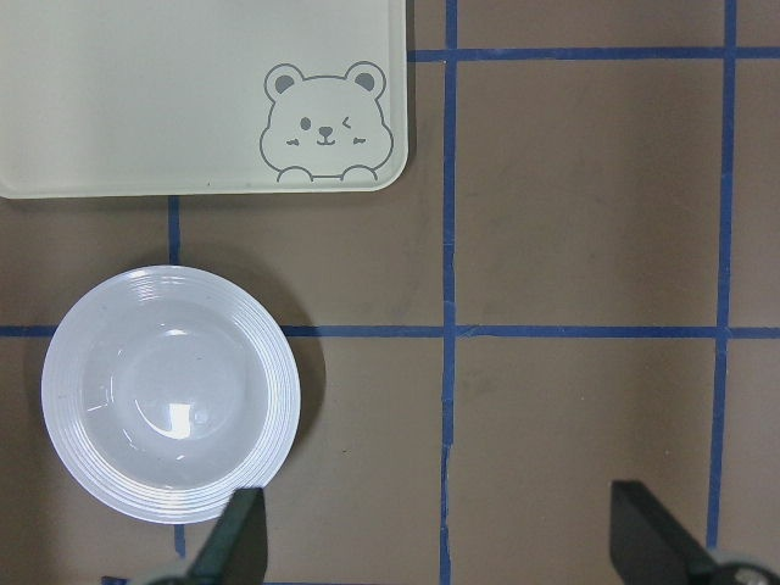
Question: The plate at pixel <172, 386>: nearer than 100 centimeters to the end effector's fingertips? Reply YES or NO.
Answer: YES.

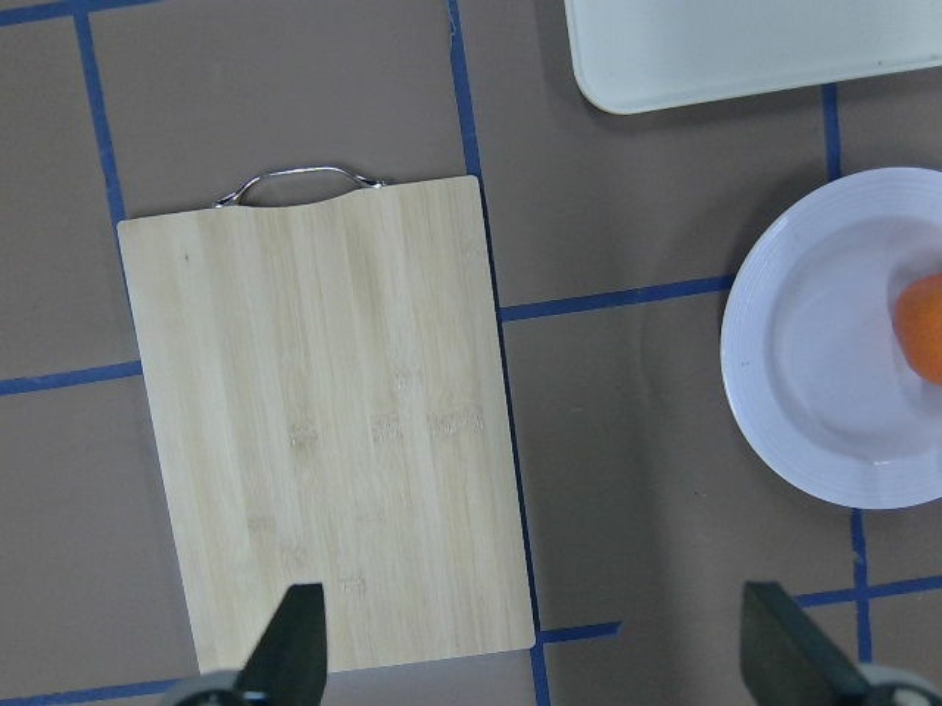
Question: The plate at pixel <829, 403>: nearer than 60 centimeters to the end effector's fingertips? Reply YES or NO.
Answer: YES.

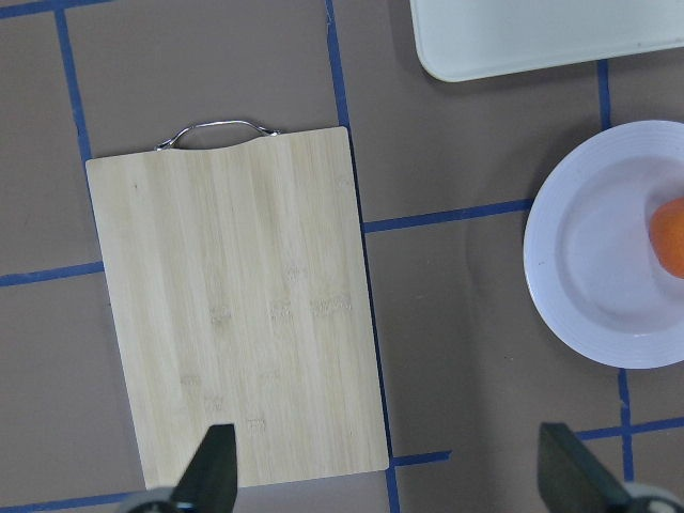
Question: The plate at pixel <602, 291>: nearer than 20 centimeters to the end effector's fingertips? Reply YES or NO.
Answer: NO.

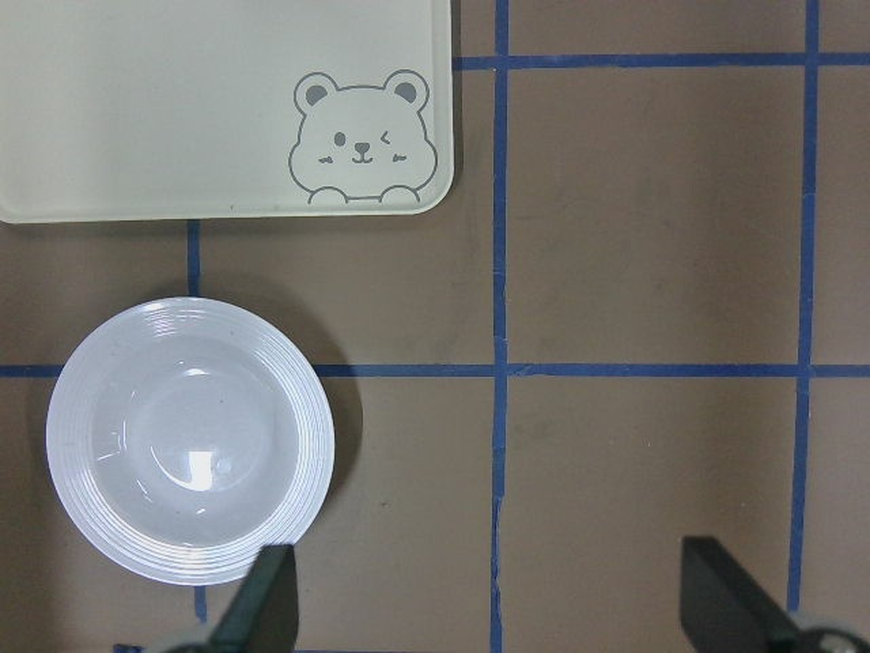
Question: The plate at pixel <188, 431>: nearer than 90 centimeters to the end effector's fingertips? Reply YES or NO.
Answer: YES.

